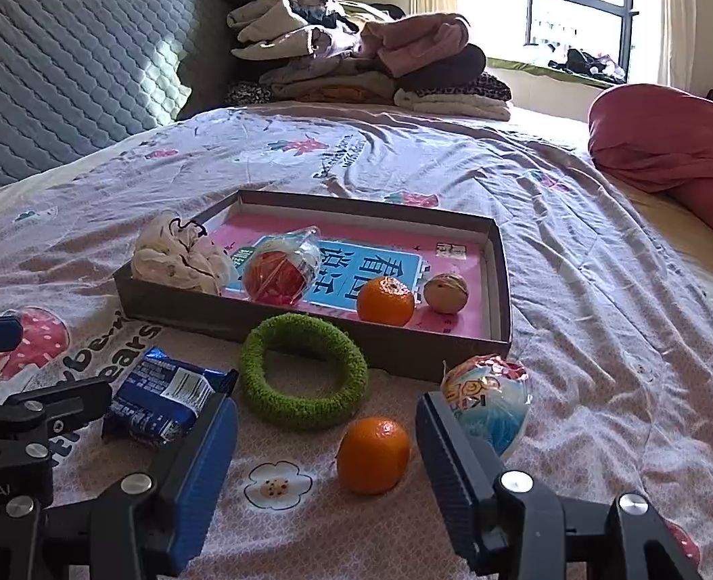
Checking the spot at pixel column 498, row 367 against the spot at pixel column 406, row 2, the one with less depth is the spot at pixel column 498, row 367.
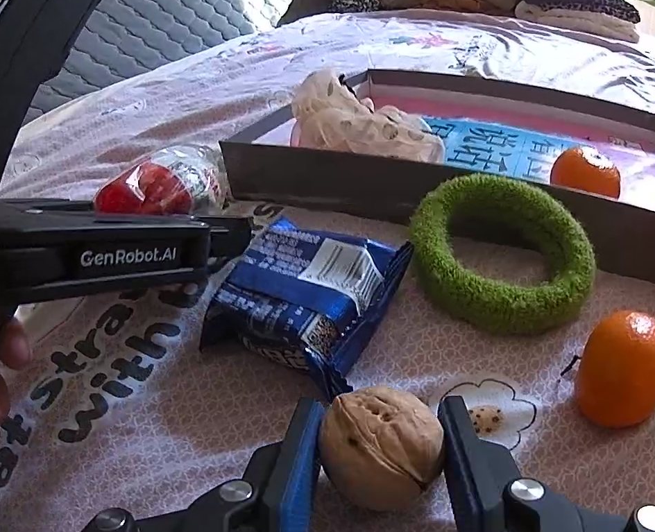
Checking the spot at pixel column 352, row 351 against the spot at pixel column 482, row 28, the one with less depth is the spot at pixel column 352, row 351.
